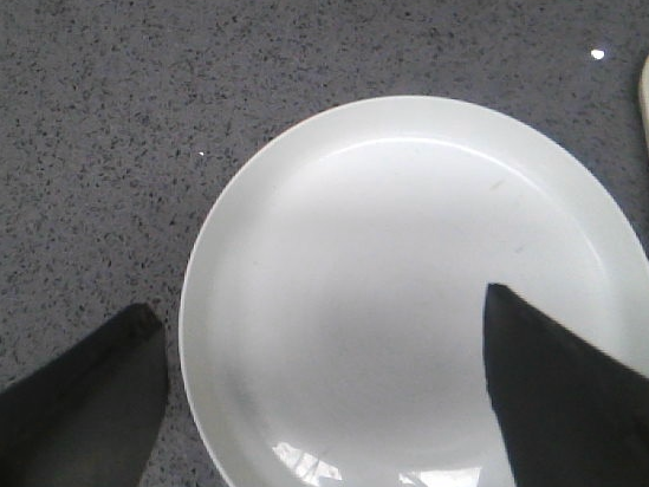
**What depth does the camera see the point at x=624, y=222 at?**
Approximately 23.3 cm.

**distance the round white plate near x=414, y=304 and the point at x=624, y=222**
Approximately 8.9 cm.

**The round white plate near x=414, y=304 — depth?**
Approximately 24.7 cm.

